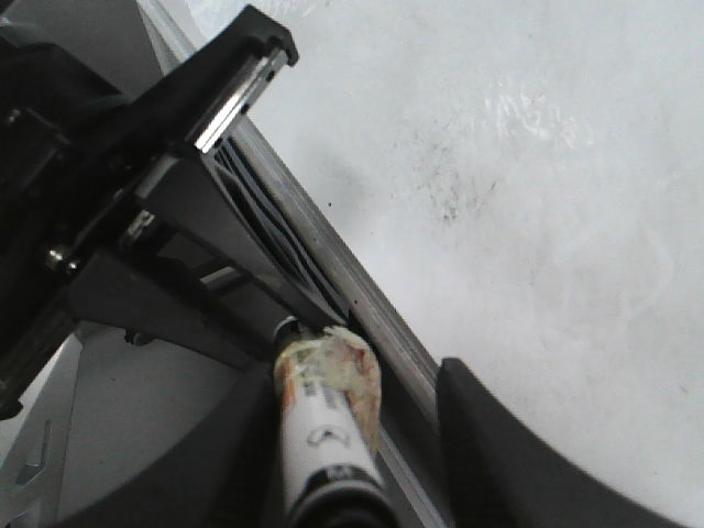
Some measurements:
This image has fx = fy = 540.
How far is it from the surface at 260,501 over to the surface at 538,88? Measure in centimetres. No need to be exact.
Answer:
About 19 cm.
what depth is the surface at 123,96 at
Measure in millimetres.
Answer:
171 mm.
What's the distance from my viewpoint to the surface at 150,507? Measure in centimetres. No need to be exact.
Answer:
Close to 6 cm.
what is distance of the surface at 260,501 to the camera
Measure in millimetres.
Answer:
Depth: 91 mm.
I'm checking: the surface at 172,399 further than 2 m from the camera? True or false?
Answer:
False
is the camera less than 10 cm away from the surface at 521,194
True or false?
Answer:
False
